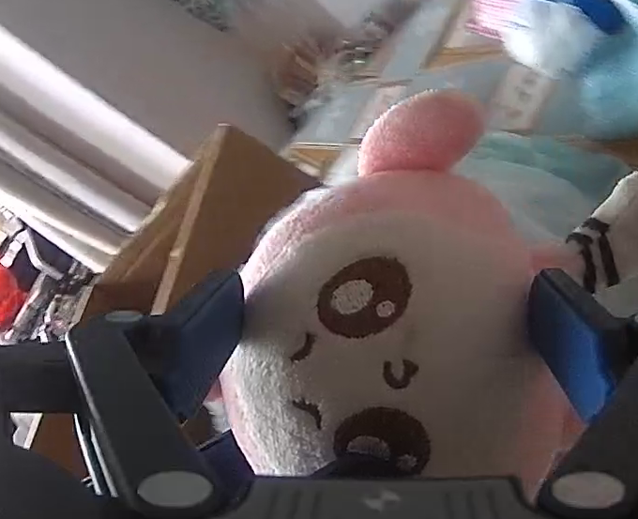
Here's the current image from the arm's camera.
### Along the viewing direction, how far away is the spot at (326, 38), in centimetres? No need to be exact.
225

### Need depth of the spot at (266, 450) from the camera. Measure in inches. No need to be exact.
5

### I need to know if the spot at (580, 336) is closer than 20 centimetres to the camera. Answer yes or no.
yes

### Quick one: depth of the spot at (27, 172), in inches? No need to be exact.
76

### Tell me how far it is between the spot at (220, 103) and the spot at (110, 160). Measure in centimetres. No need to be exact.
39

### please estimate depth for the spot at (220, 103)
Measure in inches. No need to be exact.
83

